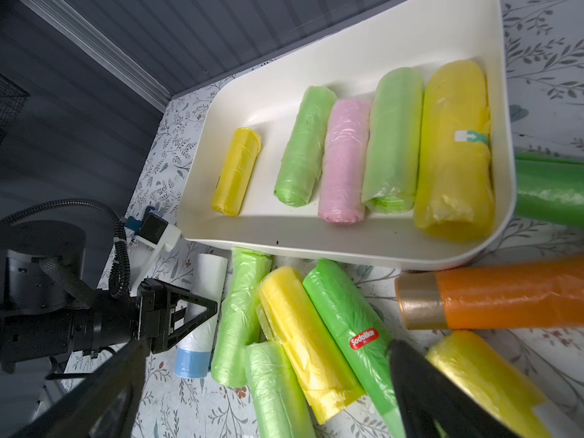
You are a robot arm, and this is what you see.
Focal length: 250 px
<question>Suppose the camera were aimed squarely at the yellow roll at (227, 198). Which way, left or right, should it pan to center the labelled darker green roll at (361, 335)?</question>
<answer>right</answer>
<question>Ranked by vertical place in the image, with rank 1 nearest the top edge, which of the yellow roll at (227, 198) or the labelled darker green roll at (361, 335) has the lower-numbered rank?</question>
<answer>the yellow roll</answer>
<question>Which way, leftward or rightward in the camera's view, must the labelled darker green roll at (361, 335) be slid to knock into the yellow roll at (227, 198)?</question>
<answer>leftward</answer>
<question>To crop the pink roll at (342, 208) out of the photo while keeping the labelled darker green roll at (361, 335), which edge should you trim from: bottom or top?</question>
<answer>top</answer>
